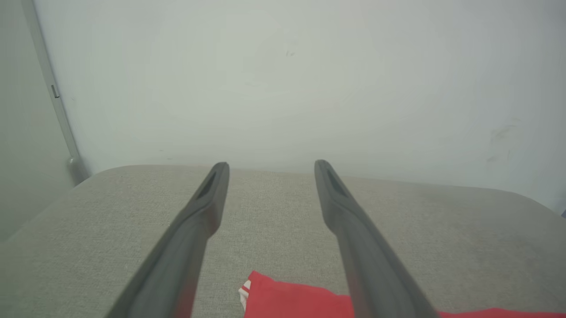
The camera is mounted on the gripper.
- Guess how far pixel (72, 114) is from the lens. Answer in a sentence.
- As far as I can tell, pixel (72, 114) is 0.653 m from the camera.
- How distant is pixel (54, 15) from pixel (428, 239)? Answer in a sentence.
- The Euclidean distance from pixel (428, 239) to pixel (54, 15) measures 0.996 m.
- Range to pixel (273, 191)? Answer in a sentence.
- The depth at pixel (273, 191) is 0.437 m.
- When you look at this picture and think about how far things are from the camera, which would you say is nearer, pixel (72, 281) or pixel (54, 15)? Answer in a sentence.
- Checking pixel (72, 281) against pixel (54, 15), the one with less depth is pixel (72, 281).
- Say how much deeper pixel (487, 13) sits than pixel (130, 242). Answer in a sentence.
- From the camera, pixel (487, 13) is more distant than pixel (130, 242) by 0.255 m.
- Give me the depth of pixel (428, 239). Answer in a sentence.
- The depth of pixel (428, 239) is 0.347 m.
- Pixel (130, 242) and pixel (273, 191): distance? Answer in a sentence.
- Pixel (273, 191) lies at a distance from pixel (130, 242) of about 0.244 m.
